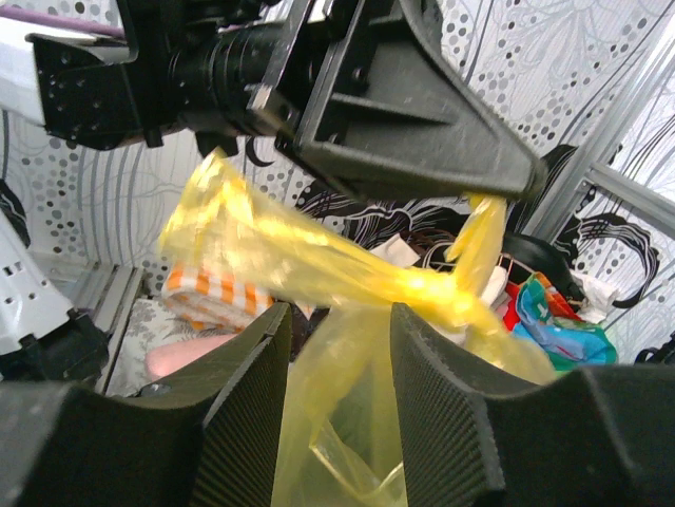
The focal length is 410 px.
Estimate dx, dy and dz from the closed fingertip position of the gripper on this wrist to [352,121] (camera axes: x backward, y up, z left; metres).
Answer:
(-0.008, 0.071, -0.005)

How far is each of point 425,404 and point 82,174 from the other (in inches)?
28.62

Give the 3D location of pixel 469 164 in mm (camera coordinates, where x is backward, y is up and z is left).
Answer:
(-137, 32, -44)

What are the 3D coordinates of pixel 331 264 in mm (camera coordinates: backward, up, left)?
(-153, -2, 3)

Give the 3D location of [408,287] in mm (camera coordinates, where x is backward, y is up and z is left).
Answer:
(-153, -11, -26)

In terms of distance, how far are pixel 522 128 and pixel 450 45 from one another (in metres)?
0.211

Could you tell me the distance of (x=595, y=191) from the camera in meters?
0.764

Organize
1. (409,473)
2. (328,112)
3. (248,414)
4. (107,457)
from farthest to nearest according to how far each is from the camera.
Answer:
(328,112) > (409,473) > (248,414) > (107,457)

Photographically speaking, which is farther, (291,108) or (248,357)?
(291,108)

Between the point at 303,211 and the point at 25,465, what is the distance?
0.735 metres

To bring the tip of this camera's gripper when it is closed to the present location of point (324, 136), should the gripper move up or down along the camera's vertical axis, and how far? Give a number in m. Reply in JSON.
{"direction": "up", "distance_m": 0.064}

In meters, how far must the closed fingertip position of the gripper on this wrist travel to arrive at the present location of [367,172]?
0.053

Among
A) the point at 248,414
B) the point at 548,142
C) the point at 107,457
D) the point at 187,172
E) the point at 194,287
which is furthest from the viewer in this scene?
the point at 548,142

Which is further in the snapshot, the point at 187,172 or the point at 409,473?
the point at 187,172

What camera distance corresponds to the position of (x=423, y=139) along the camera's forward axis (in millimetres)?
145

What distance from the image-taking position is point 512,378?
0.078 meters

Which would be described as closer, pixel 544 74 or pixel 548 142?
pixel 544 74

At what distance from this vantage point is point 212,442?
0.061m

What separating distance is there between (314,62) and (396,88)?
35 mm

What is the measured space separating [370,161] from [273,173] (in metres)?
0.578

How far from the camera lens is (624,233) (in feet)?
2.300

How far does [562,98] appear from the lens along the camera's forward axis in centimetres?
71.1

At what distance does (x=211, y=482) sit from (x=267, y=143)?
654 millimetres

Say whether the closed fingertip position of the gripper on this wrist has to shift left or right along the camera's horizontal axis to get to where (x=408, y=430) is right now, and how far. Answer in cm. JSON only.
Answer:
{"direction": "right", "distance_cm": 1.8}

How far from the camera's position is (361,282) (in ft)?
0.503

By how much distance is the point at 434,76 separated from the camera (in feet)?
0.481

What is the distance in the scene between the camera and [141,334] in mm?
631
